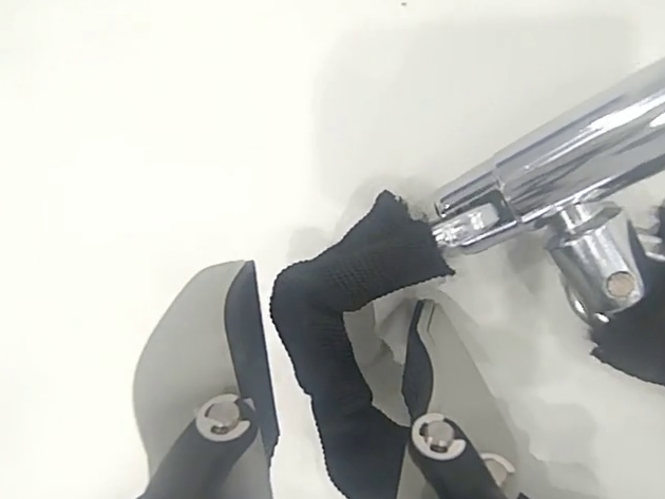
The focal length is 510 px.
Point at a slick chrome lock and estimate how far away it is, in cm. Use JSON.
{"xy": [551, 184], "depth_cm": 9.8}
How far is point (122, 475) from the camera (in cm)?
21.5
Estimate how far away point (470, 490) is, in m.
0.079
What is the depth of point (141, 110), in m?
0.153
